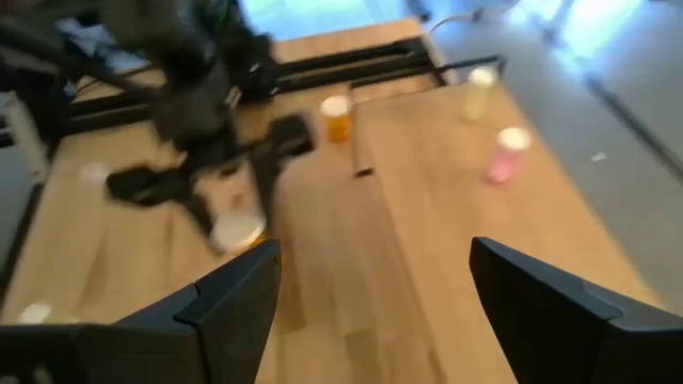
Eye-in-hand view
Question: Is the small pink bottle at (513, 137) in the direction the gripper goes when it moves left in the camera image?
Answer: no

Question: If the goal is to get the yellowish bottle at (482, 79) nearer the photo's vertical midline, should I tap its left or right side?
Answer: right

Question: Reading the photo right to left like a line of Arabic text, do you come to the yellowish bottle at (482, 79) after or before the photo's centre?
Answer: before

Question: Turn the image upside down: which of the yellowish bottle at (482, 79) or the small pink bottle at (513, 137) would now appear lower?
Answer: the yellowish bottle

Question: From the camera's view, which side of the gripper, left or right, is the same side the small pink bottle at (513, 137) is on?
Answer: right

